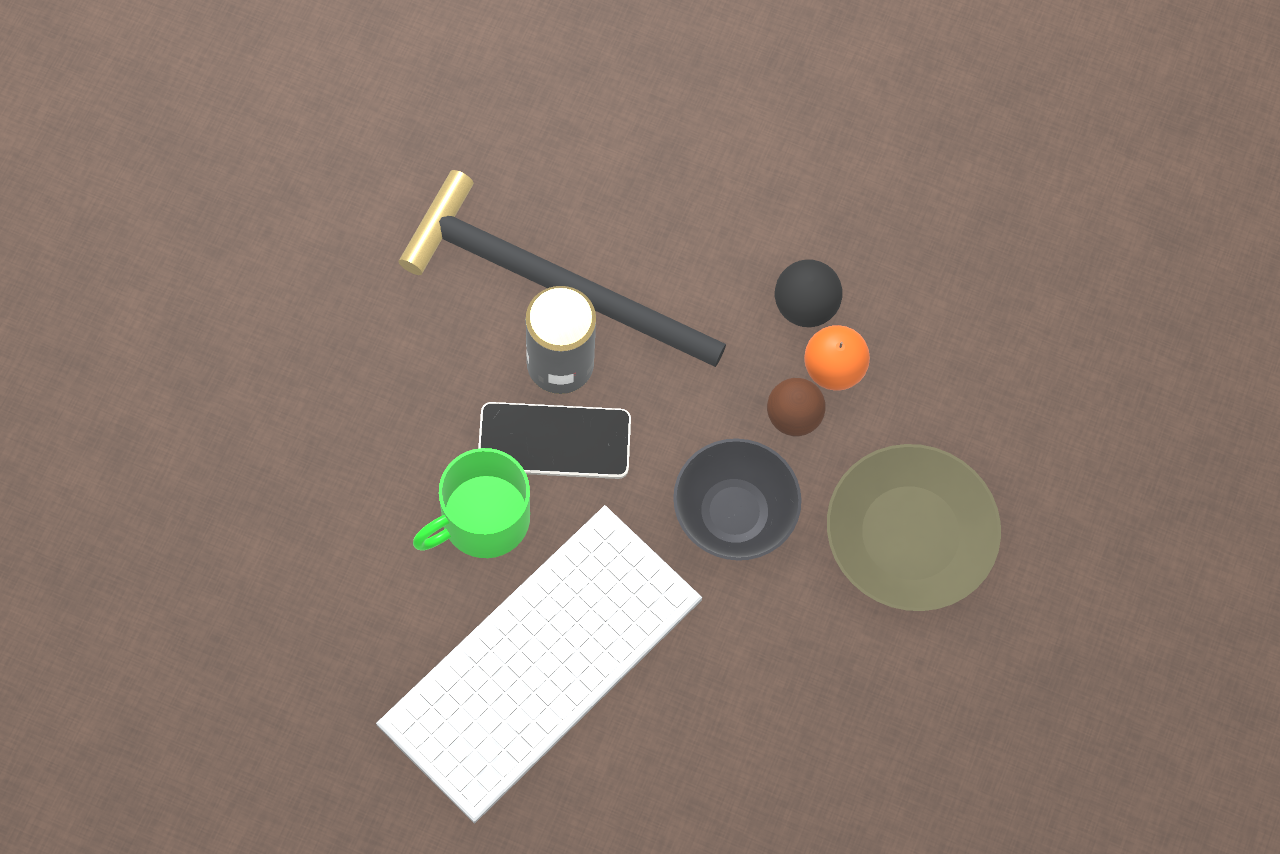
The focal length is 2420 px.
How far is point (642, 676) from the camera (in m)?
2.272
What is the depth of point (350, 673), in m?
2.263
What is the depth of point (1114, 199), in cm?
245.9
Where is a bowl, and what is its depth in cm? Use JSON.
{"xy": [737, 499], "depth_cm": 233.1}
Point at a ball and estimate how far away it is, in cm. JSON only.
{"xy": [808, 293], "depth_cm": 234.2}
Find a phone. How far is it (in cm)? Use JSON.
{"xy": [559, 438], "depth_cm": 234.1}
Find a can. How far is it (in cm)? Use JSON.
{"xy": [560, 339], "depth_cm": 225.4}
